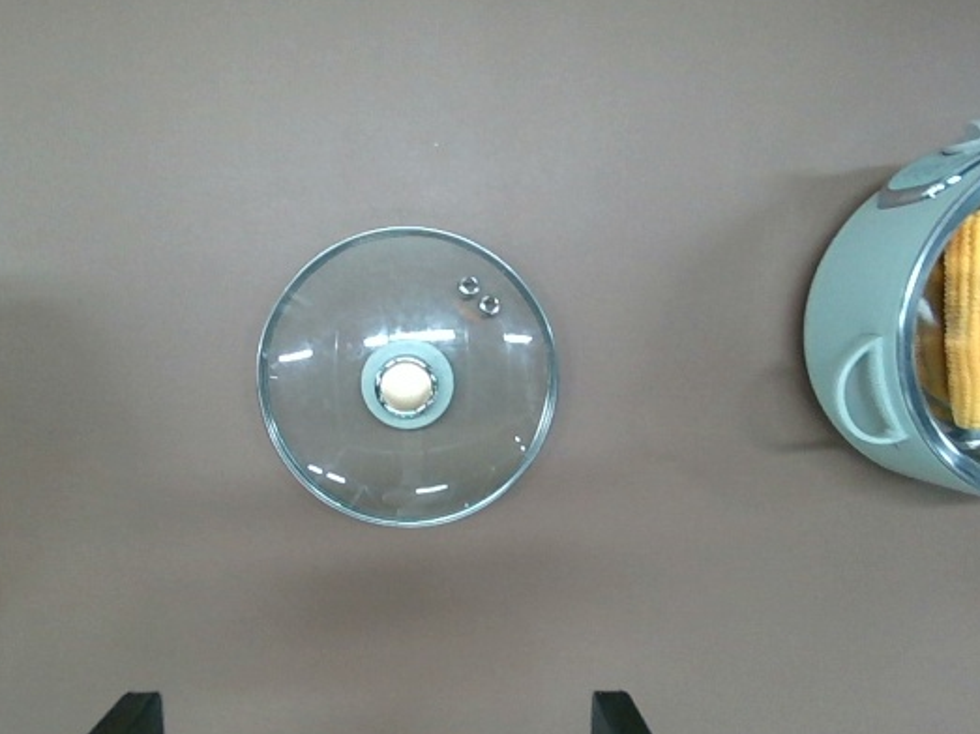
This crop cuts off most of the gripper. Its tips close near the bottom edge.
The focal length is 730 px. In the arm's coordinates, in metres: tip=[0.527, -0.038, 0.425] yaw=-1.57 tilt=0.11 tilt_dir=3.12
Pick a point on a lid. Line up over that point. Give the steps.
Lid: at (409, 360)
Going straight down, the gripper lands at: (413, 413)
Gap right in the picture ~ -0.002 m
Gap up in the picture ~ 0.041 m
Picture right, in the arm's axes = (cos(yaw), sin(yaw)) = (cos(-1.57), sin(-1.57)) = (0.001, -1.000)
Picture up, in the arm's axes = (-sin(yaw), cos(yaw)) = (1.000, 0.001)
Move = gap right * picture right + gap up * picture up = -0.002 * (0.001, -1.000) + 0.041 * (1.000, 0.001) = (0.041, 0.002) m
New position = tip + move = (0.527, -0.038) + (0.041, 0.002) = (0.568, -0.036) m
Length of the move = sqrt(0.041**2 + 0.002**2) = 0.041 m
Lined up to begin with (within 0.02 m)? 0.041 >= 0.02, so no
